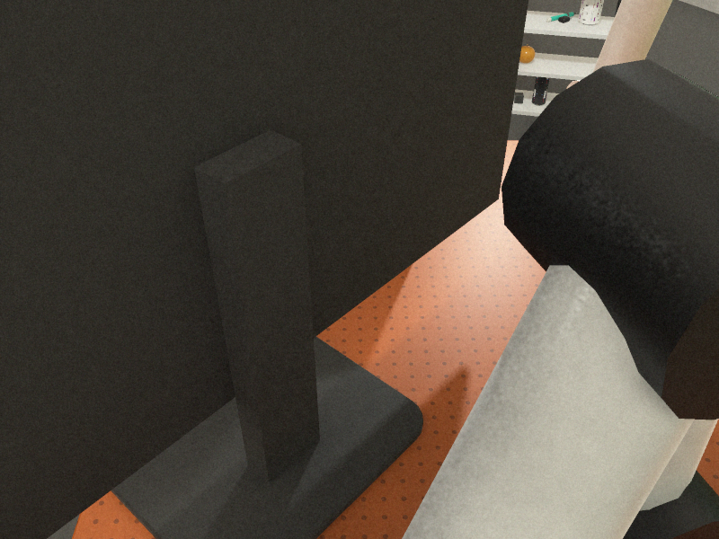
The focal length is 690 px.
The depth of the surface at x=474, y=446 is 275 mm.
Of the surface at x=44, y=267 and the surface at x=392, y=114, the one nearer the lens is the surface at x=44, y=267.
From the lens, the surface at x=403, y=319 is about 682 mm away.
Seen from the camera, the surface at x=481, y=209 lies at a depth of 663 mm.
